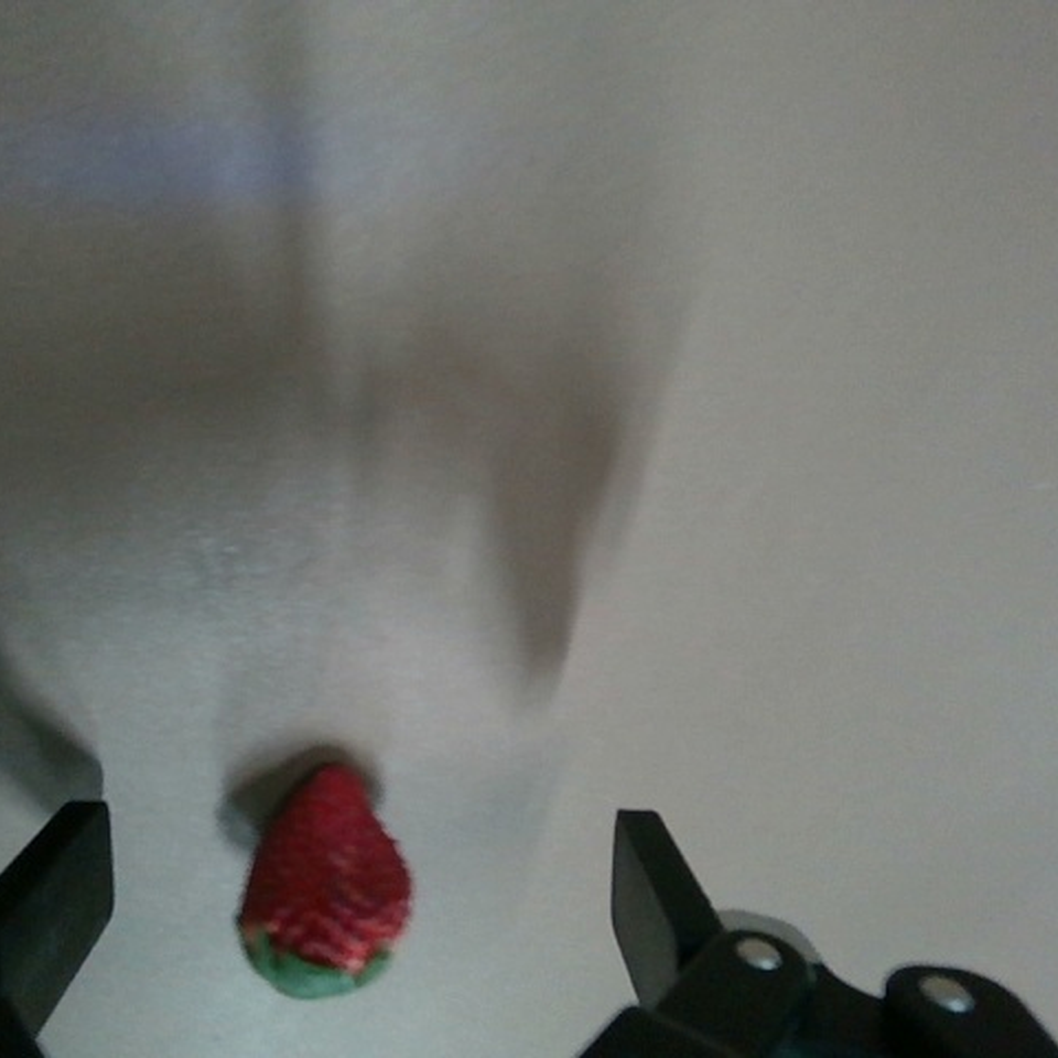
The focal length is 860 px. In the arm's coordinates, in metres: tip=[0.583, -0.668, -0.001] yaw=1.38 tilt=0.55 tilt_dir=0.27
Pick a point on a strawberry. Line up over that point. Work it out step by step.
Strawberry: at (325, 913)
Going straight down, the gripper lands at: (363, 861)
Gap right in the picture ≈ -0.009 m
Gap up in the picture ≈ 0.010 m, ignoring height (the point only appears below the landing spot because of the viewpoint)
Picture right, in the arm's axes = (cos(yaw), sin(yaw)) = (cos(1.38), sin(1.38)) = (0.190, 0.982)
Picture up, in the arm's axes = (-sin(yaw), cos(yaw)) = (-0.982, 0.190)
Move = gap right * picture right + gap up * picture up = -0.009 * (0.190, 0.982) + 0.010 * (-0.982, 0.190) = (-0.012, -0.007) m
Goal = tip + move = (0.583, -0.668) + (-0.012, -0.007) = (0.571, -0.675) m
Length of the move = sqrt((-0.012)^2 + (-0.007)^2) = 0.014 m
Already lined up (within 0.02 m)? 0.014 < 0.02, so yes
